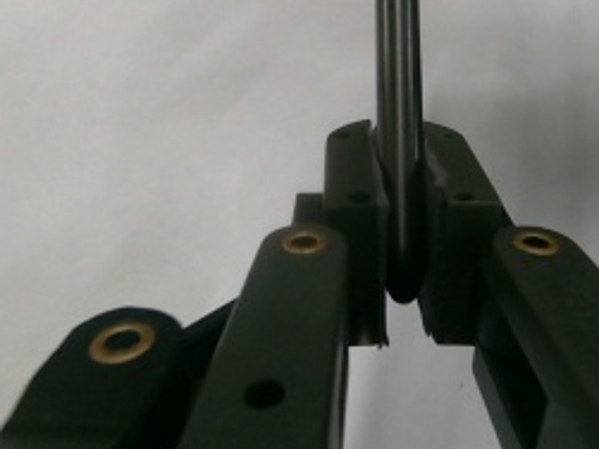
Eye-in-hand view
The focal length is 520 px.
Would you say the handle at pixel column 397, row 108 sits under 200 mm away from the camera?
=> yes
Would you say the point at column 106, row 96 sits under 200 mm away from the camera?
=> no
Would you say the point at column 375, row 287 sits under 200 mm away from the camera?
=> yes
